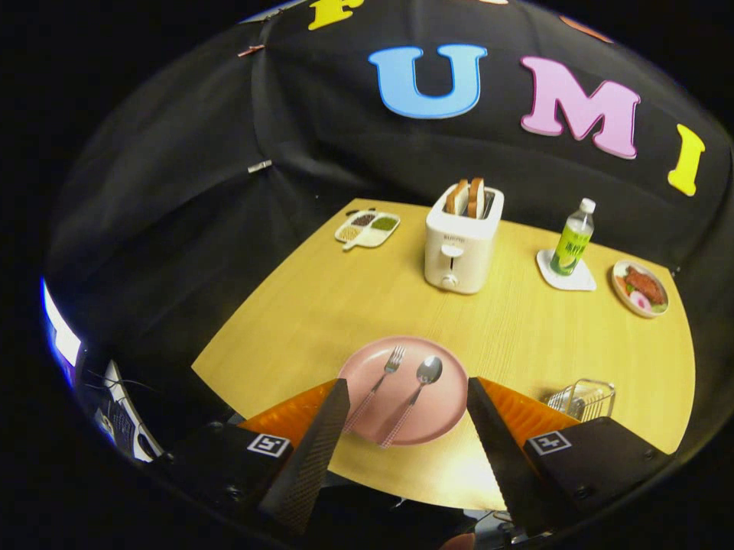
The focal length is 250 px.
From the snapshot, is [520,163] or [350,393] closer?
[350,393]

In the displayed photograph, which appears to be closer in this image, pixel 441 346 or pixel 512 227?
pixel 441 346

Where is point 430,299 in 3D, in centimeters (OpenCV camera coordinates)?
(12.7, 5.7, 48.7)

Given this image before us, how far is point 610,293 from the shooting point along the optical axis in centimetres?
37.7

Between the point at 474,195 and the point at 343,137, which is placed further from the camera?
the point at 343,137

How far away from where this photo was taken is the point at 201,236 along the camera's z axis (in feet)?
2.536

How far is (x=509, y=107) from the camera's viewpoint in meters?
0.409

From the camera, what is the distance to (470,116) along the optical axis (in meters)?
0.487

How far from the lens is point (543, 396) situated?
0.915 ft

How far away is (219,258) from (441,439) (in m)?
0.957

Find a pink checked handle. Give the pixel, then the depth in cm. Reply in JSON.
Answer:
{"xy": [362, 408], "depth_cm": 33.1}

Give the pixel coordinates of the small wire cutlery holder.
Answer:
(585, 397)

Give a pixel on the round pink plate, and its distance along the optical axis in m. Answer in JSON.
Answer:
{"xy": [444, 412], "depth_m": 0.302}

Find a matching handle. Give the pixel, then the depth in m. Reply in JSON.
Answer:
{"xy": [413, 393], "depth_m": 0.340}

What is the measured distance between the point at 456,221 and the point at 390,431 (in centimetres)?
41.2

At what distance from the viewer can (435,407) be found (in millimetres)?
312

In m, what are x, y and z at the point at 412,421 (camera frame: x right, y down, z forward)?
(0.056, 0.245, 0.304)

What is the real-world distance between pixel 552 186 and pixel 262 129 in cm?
101.4

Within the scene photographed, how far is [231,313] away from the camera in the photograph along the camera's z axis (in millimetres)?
945

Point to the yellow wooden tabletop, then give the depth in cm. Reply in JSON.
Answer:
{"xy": [300, 305], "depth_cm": 53.2}

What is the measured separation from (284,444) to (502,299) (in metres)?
0.490

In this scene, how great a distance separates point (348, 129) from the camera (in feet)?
2.263

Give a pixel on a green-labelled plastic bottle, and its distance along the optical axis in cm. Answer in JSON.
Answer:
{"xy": [574, 238], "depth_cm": 37.1}
